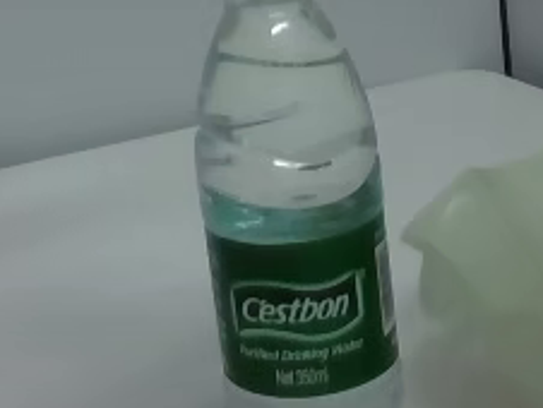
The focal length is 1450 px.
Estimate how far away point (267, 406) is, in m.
0.473
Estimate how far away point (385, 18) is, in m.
0.930
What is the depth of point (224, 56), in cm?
45.9
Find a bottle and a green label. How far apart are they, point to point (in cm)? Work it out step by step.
Bottle: pixel (289, 171), depth ~ 45.0 cm
Green label: pixel (303, 308), depth ~ 45.9 cm
Gap in the image plane ~ 4.4 cm
Depth gap = 45.9 - 45.0 = 0.9 cm
Distance = sqrt(gap in the image plane**2 + depth gap**2) = sqrt(4.4**2 + 0.9**2) = 4.5 cm
